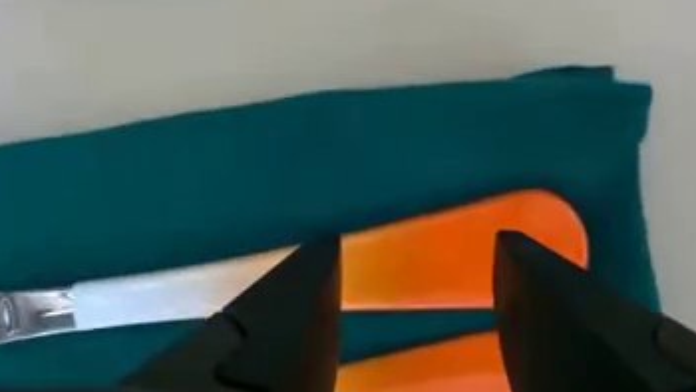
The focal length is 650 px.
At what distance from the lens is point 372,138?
12.5cm

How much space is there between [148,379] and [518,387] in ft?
0.182

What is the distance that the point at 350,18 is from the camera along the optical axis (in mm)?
131

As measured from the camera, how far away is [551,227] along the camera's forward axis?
0.408ft

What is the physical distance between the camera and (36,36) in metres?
0.133

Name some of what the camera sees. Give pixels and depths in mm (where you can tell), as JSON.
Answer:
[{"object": "outermost orange handle", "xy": [531, 225]}, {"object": "dark green napkin", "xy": [193, 176], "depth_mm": 126}]

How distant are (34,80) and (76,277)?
4.3cm

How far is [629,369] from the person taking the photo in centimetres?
6.4

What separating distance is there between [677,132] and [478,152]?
4.3cm

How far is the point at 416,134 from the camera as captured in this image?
125 millimetres

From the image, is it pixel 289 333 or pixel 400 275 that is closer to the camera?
pixel 289 333

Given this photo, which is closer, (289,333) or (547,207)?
(289,333)

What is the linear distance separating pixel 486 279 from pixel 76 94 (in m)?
0.093

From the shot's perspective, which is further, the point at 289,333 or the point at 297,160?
the point at 297,160

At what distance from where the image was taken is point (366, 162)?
0.125 m

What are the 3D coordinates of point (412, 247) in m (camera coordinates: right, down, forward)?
(0.012, 0.010, 0.125)

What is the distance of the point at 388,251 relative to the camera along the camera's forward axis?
0.412ft

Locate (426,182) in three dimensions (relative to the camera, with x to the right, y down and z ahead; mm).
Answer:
(15, -3, 125)
